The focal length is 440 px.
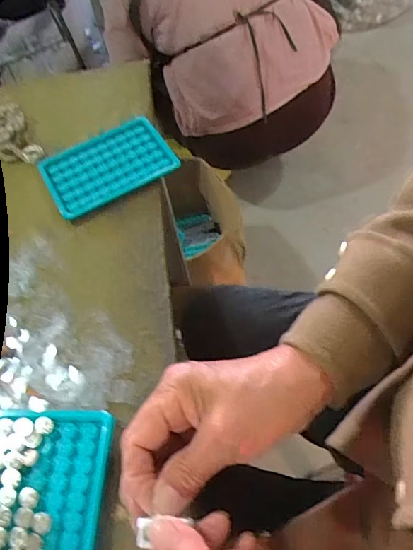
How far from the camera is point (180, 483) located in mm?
241

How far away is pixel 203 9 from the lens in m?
1.044

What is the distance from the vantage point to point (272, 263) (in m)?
1.303

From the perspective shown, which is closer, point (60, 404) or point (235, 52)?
point (60, 404)

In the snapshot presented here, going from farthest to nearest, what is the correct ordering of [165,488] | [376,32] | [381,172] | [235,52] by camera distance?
[376,32]
[381,172]
[235,52]
[165,488]

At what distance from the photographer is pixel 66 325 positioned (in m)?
0.372

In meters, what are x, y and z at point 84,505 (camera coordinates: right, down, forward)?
(-0.081, 0.153, 0.292)

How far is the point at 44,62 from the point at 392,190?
1.452 metres

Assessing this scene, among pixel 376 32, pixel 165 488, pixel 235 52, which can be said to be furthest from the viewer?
pixel 376 32

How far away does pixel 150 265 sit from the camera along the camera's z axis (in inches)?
15.52

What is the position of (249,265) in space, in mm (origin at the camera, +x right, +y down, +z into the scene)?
(129, -28, 1310)

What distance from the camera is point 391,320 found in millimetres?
264

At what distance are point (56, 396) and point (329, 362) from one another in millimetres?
206

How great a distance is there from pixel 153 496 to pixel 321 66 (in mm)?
1094

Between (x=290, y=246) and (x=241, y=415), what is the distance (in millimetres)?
1069

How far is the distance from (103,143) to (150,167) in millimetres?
67

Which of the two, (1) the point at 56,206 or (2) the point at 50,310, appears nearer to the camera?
(2) the point at 50,310

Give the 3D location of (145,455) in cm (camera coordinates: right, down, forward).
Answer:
(-3.4, 10.1, 24.6)

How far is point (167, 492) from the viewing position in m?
0.241

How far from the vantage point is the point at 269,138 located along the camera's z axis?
1154 millimetres

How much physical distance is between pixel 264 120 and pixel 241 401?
37.39 inches

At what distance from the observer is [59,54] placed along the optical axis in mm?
1794

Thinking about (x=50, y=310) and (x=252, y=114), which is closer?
(x=50, y=310)
